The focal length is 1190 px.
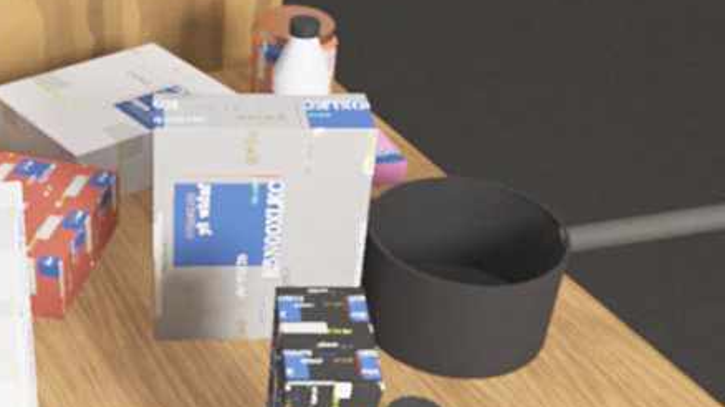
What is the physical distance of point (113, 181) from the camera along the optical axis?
3.552ft

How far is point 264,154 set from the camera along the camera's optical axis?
2.957ft

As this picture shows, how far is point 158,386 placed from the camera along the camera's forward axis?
0.93 meters

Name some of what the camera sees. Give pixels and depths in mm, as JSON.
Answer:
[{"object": "pot", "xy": [489, 253], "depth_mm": 1099}]

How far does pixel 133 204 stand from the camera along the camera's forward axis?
115.6cm

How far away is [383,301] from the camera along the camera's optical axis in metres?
0.98

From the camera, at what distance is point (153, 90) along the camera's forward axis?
48.31 inches

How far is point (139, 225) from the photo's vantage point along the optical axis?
44.30 inches

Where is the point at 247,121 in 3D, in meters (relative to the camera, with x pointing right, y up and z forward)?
(-0.087, 0.062, 0.898)

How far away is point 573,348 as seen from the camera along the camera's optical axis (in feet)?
3.38
